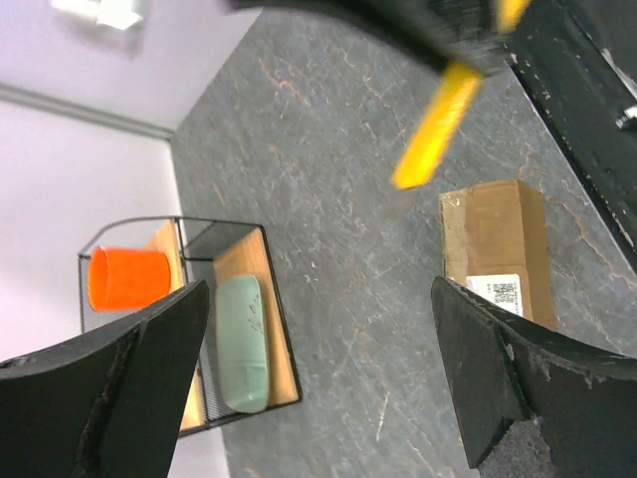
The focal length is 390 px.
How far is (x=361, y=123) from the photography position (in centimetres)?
54.6

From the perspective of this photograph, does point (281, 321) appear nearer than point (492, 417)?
No

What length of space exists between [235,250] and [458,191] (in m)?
0.459

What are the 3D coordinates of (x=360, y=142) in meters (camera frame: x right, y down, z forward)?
(0.051, -0.136, 0.545)

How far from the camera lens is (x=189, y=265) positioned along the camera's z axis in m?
0.763

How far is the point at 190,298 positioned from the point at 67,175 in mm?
834

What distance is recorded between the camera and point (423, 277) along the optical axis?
18.34 inches

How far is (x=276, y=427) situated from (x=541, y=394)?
631mm

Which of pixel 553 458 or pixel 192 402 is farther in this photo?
pixel 192 402

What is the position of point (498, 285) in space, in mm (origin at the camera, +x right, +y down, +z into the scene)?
(148, 38, 331)

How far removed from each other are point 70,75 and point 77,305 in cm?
46.3

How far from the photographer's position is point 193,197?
87.0 cm

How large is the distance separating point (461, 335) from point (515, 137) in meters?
0.352

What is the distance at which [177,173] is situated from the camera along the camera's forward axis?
3.065ft

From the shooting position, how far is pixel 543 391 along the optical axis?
0.243 ft

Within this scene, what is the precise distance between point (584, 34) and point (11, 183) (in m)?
0.904

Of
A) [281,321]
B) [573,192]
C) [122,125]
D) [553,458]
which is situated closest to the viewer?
[553,458]

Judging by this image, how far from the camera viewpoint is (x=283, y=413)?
621 mm

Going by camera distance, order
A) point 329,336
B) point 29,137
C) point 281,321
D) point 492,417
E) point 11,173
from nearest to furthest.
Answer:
point 492,417 < point 329,336 < point 281,321 < point 11,173 < point 29,137

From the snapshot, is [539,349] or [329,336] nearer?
[539,349]

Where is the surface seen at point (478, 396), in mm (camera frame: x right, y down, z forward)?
(42, 42, 105)

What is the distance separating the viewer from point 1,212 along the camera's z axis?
0.686m

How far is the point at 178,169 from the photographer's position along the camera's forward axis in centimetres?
93.1
